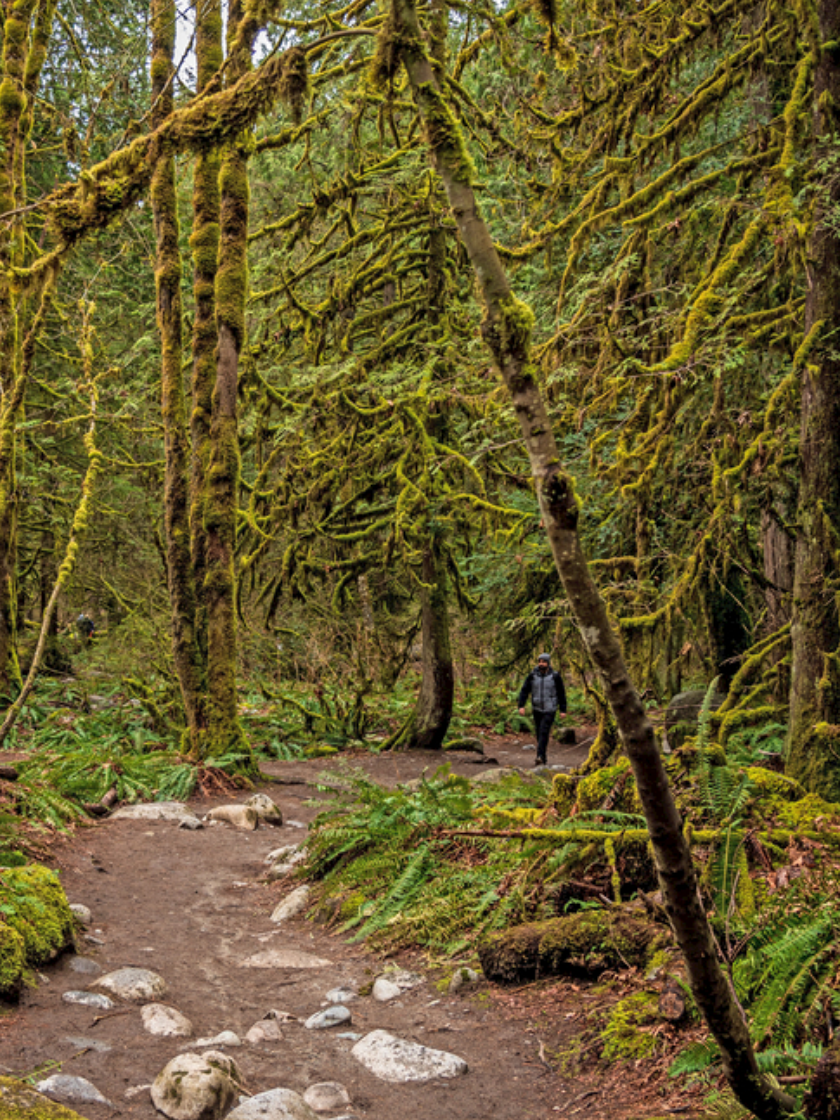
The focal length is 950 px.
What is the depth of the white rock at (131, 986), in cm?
569.1
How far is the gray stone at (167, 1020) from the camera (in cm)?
521.1
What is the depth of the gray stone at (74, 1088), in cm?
432.6
